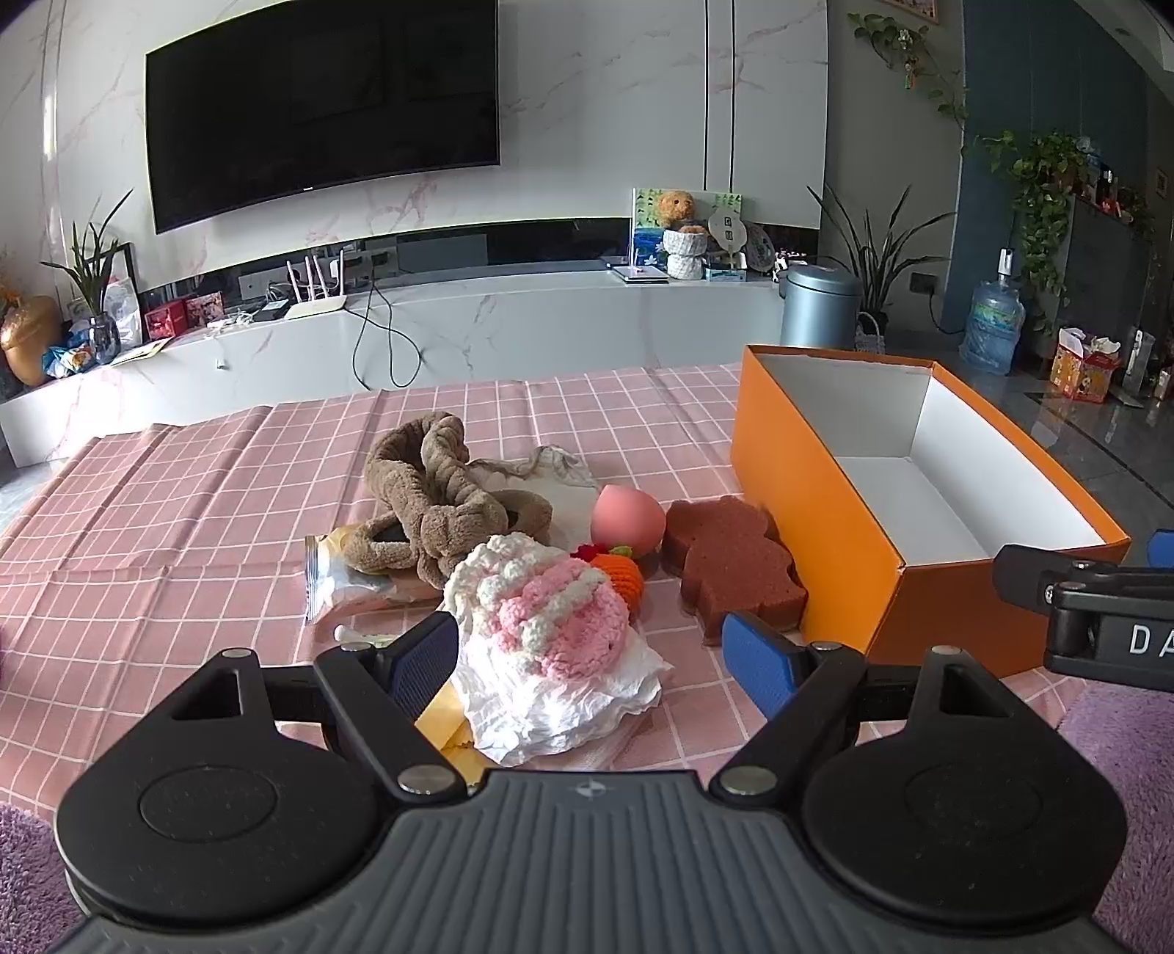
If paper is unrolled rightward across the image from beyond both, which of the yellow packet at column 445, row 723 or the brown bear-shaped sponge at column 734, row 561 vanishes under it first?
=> the yellow packet
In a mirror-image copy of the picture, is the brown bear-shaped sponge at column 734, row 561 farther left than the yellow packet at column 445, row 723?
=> yes
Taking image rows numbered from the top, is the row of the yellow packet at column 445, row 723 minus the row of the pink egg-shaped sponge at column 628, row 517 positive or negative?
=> positive
